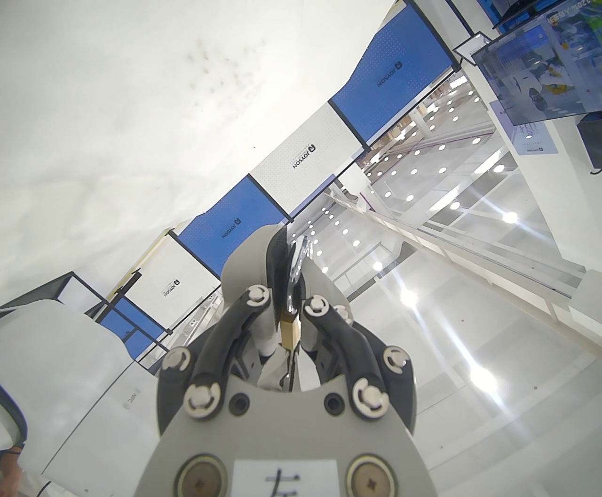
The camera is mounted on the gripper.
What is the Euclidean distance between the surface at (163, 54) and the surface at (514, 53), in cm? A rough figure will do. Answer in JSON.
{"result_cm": 264}
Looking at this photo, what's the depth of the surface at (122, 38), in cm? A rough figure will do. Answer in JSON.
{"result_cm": 9}
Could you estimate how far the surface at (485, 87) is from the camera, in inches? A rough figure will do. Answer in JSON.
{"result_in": 95}
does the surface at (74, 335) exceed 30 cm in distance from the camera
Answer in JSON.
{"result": true}
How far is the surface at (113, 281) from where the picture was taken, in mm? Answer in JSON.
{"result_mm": 3383}
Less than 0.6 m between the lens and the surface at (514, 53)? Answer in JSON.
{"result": false}
